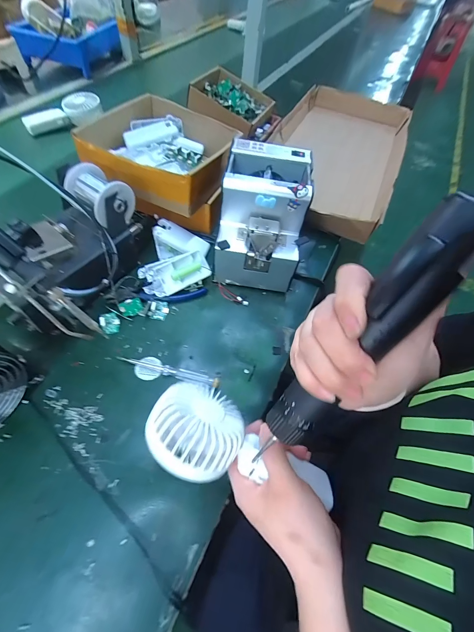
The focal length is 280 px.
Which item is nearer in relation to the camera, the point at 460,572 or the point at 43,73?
the point at 460,572

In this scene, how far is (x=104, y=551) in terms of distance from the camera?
0.904ft

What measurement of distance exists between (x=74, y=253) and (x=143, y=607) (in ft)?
1.325

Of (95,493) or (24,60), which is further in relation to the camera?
(24,60)

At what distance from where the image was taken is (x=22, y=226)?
27.2cm

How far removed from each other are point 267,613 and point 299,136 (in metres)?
1.062

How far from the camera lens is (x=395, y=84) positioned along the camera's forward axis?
1.176 m

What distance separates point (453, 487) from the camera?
0.196 meters

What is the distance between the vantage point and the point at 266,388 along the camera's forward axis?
1.282ft

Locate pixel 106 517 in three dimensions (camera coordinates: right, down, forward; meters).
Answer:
(-0.136, 0.210, 0.292)

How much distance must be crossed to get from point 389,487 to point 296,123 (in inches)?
35.92

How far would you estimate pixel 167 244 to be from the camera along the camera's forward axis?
0.484m

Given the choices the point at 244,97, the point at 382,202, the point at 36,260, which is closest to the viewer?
the point at 36,260

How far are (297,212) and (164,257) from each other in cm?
23.5

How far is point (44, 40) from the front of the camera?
29.25 inches

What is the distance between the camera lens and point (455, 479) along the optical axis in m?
0.198

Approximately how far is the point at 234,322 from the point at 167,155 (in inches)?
12.16

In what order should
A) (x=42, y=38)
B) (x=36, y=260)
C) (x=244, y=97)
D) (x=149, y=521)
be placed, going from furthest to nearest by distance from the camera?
(x=42, y=38)
(x=244, y=97)
(x=36, y=260)
(x=149, y=521)

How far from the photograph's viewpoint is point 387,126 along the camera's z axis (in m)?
0.854

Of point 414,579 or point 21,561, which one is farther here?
point 21,561

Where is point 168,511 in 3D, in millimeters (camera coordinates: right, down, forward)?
(-74, 209, 300)

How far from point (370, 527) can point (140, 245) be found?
49.2 cm

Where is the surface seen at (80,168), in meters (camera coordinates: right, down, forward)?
(-0.213, -0.200, 0.390)
